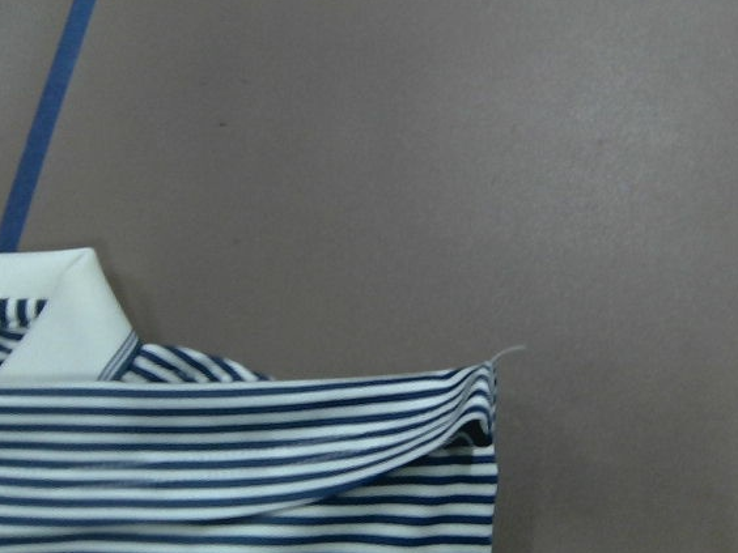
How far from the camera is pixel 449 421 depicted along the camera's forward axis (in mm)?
199

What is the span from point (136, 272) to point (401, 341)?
104mm

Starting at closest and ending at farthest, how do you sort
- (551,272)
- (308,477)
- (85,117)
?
(308,477)
(551,272)
(85,117)

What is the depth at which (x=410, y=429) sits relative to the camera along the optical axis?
0.664 ft

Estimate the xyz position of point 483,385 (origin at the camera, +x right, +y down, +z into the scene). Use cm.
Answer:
(3.9, 3.7, 20.3)

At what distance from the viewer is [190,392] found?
21.1cm

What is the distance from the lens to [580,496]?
205 mm

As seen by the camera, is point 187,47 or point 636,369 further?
point 187,47

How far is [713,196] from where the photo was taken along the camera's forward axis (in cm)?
22.6

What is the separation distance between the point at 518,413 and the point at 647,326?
57mm

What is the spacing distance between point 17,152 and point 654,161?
0.832 feet

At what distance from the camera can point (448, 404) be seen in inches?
8.00

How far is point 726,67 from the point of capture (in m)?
0.237

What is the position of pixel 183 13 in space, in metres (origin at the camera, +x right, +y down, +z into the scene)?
(-0.079, -0.112, 0.259)

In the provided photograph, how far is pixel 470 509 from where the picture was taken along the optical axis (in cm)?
19.8

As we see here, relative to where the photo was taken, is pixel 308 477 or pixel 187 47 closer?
pixel 308 477

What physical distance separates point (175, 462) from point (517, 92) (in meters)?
0.189

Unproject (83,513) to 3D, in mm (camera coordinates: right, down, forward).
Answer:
(-95, 79, 204)

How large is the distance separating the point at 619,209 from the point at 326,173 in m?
0.114

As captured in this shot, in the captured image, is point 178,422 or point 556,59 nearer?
point 178,422

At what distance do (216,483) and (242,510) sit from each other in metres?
0.013

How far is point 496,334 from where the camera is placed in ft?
0.720

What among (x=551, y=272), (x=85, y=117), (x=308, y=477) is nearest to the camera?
(x=308, y=477)
